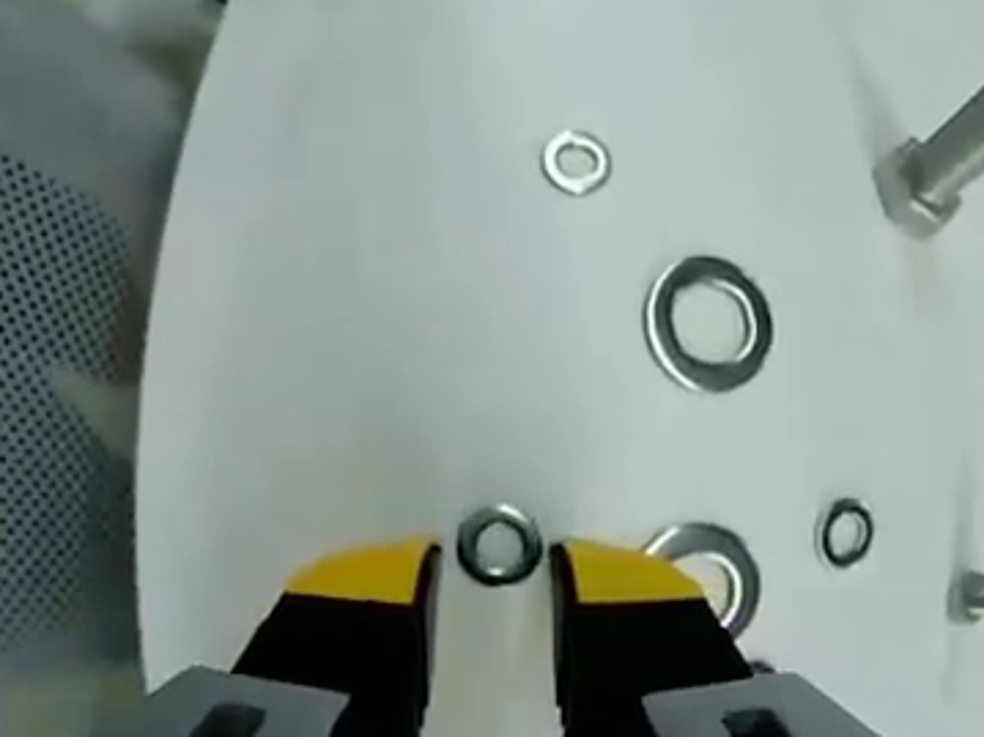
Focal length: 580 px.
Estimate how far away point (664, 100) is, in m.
0.162
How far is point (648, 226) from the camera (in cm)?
14.8
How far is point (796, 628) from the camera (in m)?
0.111
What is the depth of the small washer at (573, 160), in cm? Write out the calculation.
Actual size ≈ 1.9 cm
Edges: (551, 139), (600, 187)
Size in the image = √((600 - 551)² + (187 - 139)²) = 69 px
Depth = focal length · actual size / size in the image = 580 · 1.9 / 69 = 16.0 cm
